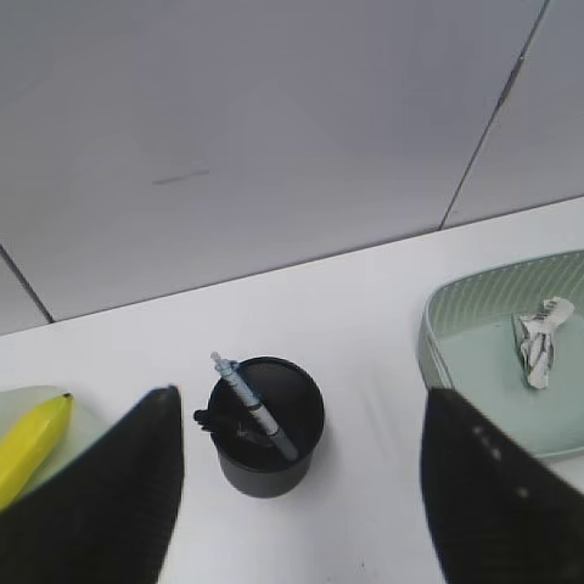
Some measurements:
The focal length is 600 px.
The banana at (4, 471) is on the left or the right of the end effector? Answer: left
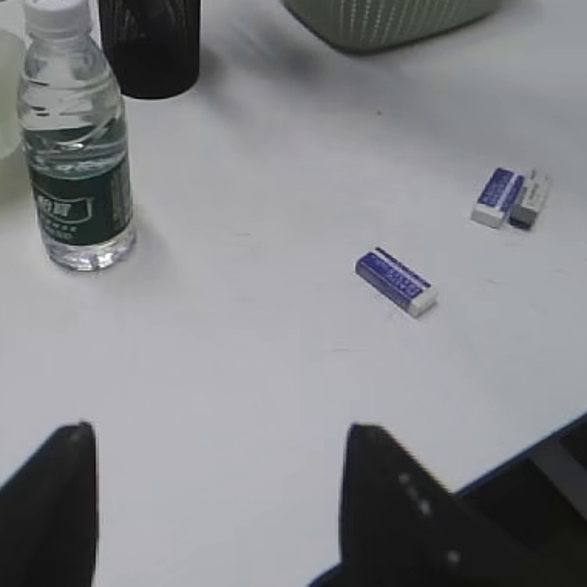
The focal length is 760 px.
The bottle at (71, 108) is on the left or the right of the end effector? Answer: left
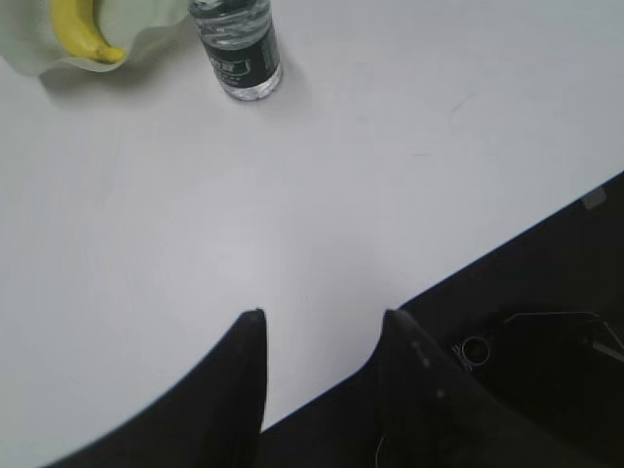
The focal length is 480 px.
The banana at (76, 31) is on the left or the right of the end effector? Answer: left
